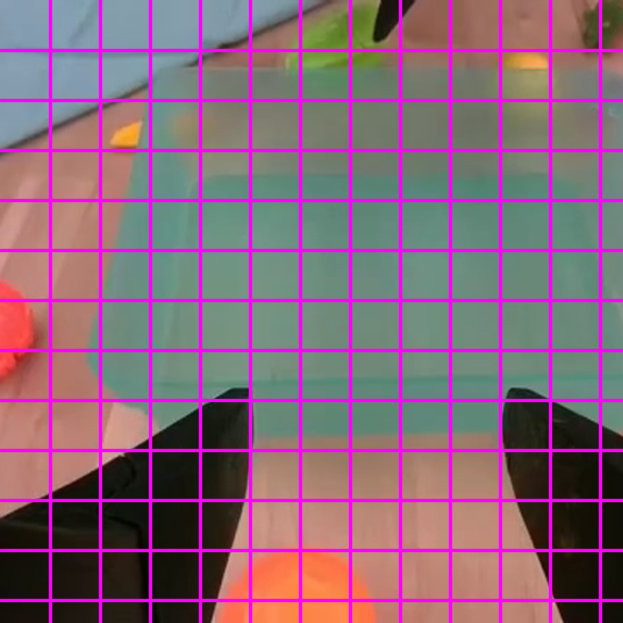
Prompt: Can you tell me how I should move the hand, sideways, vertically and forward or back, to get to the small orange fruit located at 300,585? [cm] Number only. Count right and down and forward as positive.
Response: (-2.0, +9.0, +4.6)

